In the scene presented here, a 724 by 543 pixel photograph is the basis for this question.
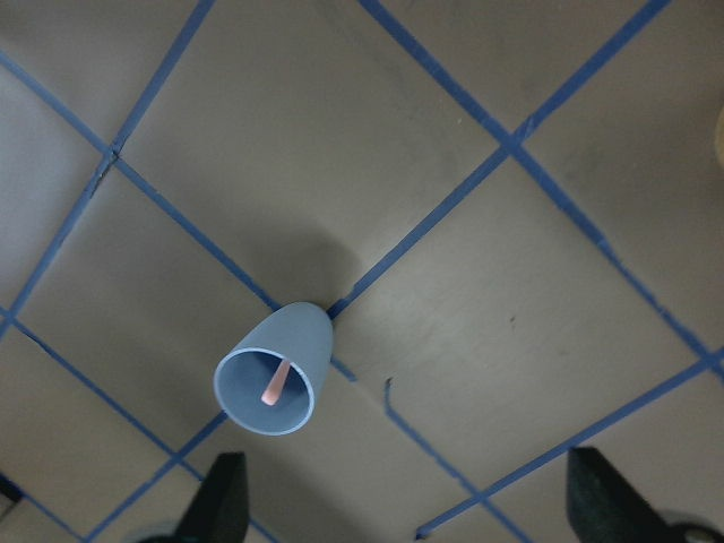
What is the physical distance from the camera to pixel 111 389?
572 millimetres

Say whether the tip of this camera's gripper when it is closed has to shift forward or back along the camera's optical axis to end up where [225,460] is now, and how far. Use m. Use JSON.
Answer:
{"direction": "back", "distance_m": 0.021}

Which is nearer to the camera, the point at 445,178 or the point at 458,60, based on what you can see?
the point at 458,60

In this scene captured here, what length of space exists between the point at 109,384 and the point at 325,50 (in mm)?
422

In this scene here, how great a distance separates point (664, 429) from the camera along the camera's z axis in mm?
454

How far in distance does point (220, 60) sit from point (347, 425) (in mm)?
354

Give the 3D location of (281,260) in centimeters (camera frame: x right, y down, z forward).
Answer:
(-7.8, -0.7, 46.6)

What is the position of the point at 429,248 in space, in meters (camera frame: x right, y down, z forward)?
(0.050, -0.016, 0.434)

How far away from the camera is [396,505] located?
55.2 centimetres

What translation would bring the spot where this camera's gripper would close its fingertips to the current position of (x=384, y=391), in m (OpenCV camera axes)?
(0.004, 0.058, 0.340)

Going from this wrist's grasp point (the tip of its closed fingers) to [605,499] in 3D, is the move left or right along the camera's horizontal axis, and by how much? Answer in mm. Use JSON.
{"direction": "right", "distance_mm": 44}

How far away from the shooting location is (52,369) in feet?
1.893

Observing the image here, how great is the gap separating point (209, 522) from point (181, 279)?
413 millimetres

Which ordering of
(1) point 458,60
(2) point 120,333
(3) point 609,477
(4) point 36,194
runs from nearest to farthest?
1. (3) point 609,477
2. (1) point 458,60
3. (4) point 36,194
4. (2) point 120,333

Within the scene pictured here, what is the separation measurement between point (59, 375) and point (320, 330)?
33.9cm

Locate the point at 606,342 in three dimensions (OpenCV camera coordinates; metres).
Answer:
(0.198, 0.062, 0.434)

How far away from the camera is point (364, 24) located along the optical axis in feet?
1.233

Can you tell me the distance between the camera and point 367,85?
0.392 m

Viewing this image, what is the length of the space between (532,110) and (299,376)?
0.956 ft

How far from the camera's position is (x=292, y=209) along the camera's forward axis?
0.444 metres

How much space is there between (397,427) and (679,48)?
38.8cm

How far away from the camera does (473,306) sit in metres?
0.446

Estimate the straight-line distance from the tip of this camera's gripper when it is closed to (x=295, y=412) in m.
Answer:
0.274

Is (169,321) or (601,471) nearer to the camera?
(601,471)

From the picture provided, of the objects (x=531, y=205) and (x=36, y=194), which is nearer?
(x=531, y=205)

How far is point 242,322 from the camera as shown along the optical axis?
0.502 m

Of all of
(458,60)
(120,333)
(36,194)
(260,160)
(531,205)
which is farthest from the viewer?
(120,333)
